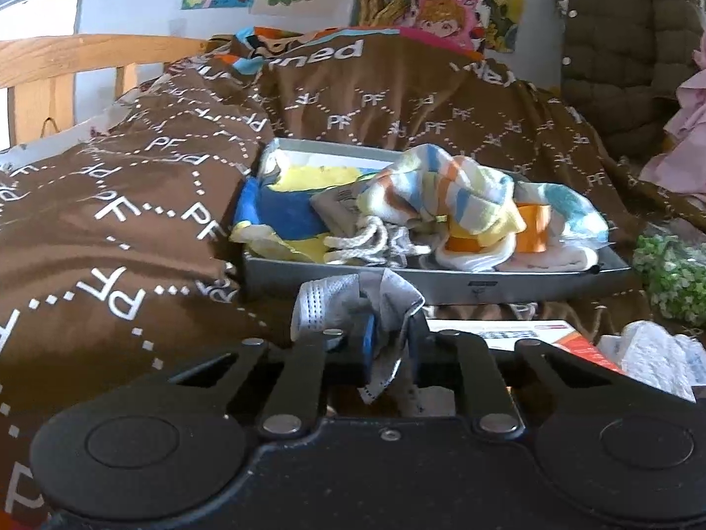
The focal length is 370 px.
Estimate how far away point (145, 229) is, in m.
0.166
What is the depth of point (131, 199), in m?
0.170
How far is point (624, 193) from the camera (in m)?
0.543
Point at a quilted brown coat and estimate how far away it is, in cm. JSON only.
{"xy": [640, 3], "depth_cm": 60.4}
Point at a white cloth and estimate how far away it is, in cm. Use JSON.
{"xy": [331, 301], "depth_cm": 14.9}
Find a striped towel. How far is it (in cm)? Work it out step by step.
Pixel: (429, 183)
Endpoints: (372, 178), (512, 197)
Apparent span = √((512 - 372)² + (197 - 178)²) = 141 px
Actual span ≈ 10.4 cm
Depth = focal length × actual span / apparent span = 370 × 10.4 / 141 = 27.3 cm
